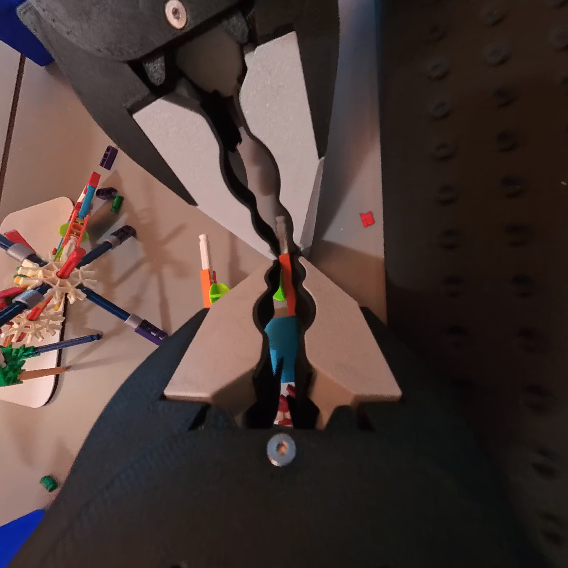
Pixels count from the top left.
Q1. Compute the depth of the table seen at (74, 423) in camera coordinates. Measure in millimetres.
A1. 221 mm.

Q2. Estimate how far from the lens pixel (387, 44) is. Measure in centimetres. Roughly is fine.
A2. 14 cm.

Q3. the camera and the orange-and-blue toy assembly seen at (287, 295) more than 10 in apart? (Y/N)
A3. N.

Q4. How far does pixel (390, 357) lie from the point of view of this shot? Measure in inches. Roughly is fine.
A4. 3 in.

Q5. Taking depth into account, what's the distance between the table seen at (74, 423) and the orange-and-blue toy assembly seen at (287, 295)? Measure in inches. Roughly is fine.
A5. 10 in.

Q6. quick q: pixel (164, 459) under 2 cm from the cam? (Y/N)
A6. N.

